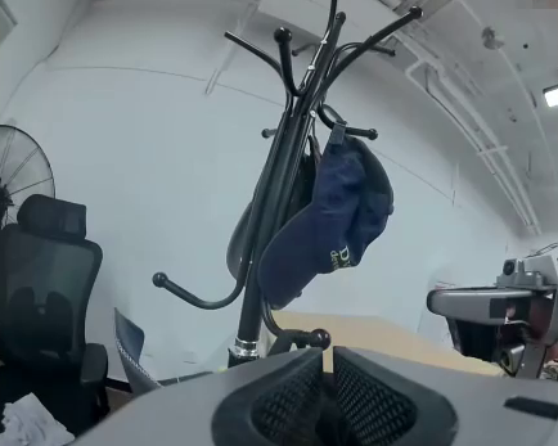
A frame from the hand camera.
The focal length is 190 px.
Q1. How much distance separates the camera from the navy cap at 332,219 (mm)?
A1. 235 millimeters.

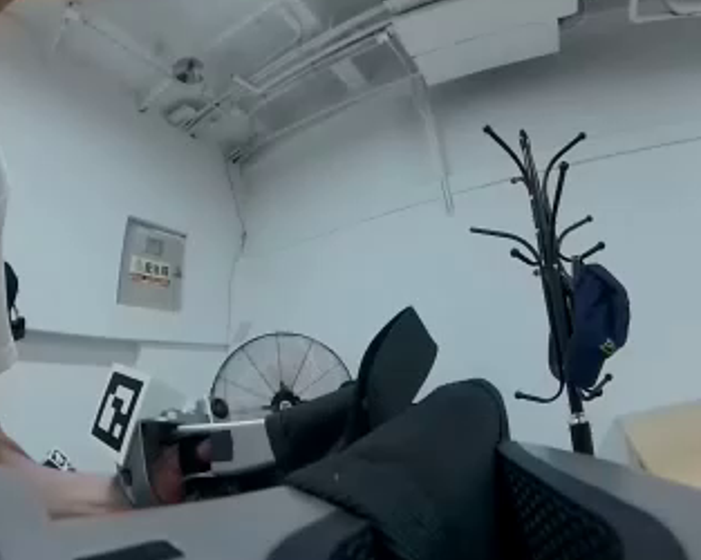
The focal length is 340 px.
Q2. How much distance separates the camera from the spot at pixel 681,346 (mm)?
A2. 1047 millimeters.

